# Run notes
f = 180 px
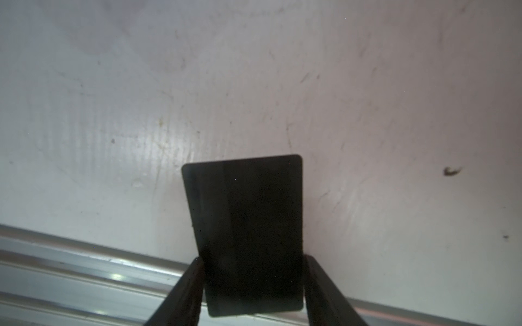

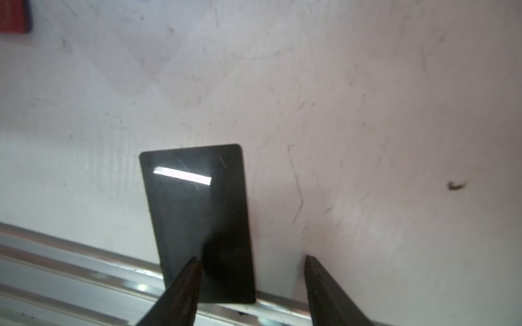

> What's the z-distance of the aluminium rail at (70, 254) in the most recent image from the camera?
I'd say 11.1cm.
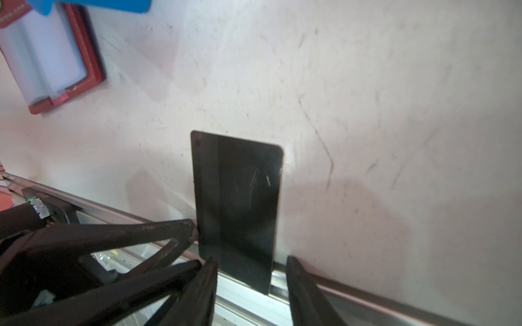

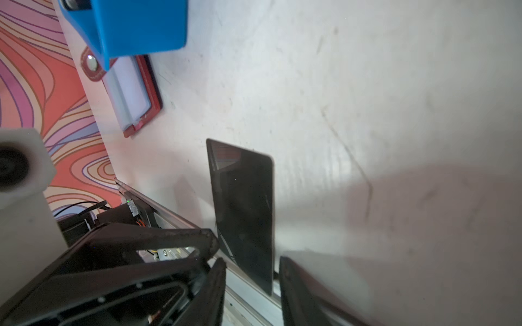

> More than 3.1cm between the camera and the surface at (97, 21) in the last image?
Yes.
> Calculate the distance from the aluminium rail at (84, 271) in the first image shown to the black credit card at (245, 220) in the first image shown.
Just about 9.6cm.
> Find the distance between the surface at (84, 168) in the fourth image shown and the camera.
Estimated at 54.9cm.
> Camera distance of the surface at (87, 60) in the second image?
8.6cm, roughly.
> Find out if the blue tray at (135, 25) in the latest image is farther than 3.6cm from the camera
Yes.
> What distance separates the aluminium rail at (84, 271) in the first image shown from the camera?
About 10.0cm from the camera.
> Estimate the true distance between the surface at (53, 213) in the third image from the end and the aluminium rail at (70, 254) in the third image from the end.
roughly 2.6cm
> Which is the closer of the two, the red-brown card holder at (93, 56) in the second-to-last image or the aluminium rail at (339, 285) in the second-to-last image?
The aluminium rail is the nearer one.
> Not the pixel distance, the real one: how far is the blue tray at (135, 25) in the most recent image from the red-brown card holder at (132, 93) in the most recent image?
~11.2cm
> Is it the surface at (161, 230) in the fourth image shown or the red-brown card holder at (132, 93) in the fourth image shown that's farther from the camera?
The red-brown card holder at (132, 93) in the fourth image shown is the more distant one.
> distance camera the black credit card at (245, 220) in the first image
The black credit card at (245, 220) in the first image sits about 8.3cm away.
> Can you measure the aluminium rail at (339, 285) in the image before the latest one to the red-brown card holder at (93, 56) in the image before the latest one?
They're about 18.7cm apart.
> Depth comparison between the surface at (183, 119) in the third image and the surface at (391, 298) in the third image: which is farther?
The farther one is the surface at (183, 119) in the third image.
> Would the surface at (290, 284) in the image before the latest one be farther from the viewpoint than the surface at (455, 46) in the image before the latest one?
Yes.
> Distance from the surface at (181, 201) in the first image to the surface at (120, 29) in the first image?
approx 6.7cm
